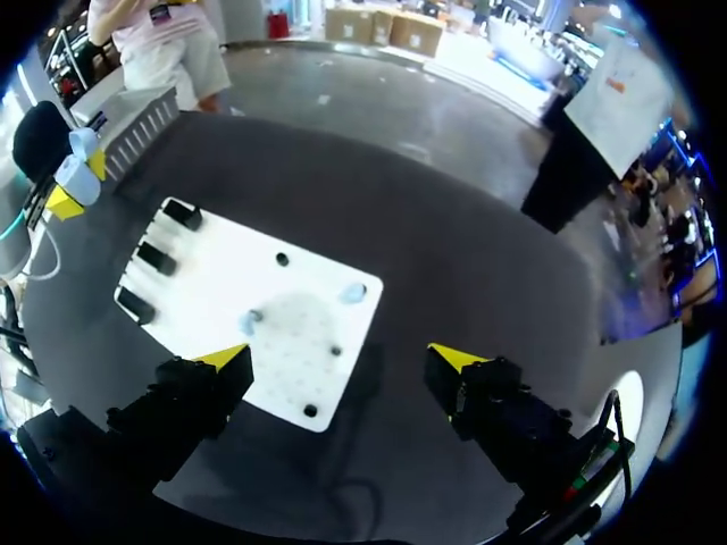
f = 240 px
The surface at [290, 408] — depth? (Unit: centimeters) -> About 18.4 centimeters.
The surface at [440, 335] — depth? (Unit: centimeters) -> About 22.0 centimeters.
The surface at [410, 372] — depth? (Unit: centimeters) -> About 20.6 centimeters.
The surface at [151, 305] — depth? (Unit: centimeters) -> About 20.1 centimeters.
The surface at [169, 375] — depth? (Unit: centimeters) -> About 5.7 centimeters.
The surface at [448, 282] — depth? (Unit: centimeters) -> About 24.0 centimeters.
